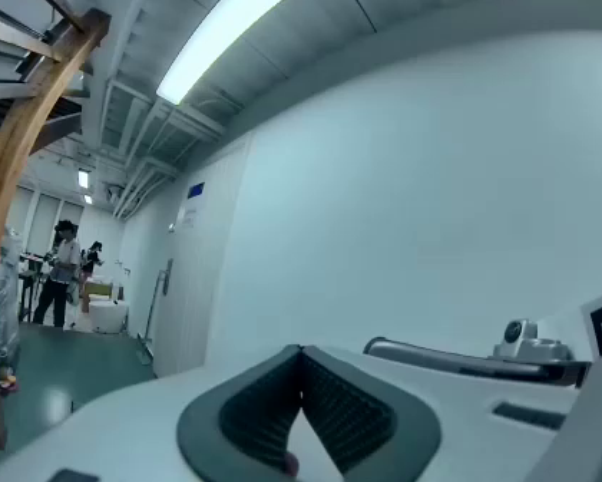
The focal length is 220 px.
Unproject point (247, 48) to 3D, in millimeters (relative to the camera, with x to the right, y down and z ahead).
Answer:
(-378, -1364, 1203)

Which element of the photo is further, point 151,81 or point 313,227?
point 151,81

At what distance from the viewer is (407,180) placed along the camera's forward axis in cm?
70.6

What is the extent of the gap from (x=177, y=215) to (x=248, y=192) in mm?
1370

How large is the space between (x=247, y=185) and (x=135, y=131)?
1.969 metres

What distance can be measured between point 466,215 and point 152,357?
286.4 cm

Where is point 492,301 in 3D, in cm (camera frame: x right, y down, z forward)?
(51.7, 16.5, 46.2)

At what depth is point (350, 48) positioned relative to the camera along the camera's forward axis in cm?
110.3

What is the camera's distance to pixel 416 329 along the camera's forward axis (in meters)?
0.576

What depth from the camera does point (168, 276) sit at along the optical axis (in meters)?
1.816

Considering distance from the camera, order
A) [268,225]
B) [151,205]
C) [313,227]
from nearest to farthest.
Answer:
[313,227] < [268,225] < [151,205]

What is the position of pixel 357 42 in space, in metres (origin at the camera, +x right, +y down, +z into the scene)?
(0.364, -1.278, 1.076)

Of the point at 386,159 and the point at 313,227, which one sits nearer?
the point at 386,159

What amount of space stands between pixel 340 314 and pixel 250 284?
529 mm

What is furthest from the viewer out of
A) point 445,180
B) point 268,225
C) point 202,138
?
point 202,138

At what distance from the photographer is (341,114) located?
991 mm

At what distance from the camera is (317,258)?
87.0cm

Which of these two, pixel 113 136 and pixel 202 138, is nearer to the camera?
pixel 202 138

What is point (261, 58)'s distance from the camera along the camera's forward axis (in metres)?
1.286

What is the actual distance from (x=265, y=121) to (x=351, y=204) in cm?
104.9

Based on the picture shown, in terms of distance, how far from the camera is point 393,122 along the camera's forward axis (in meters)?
0.792

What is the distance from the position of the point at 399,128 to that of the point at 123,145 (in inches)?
115.39

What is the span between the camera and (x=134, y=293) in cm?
307.7
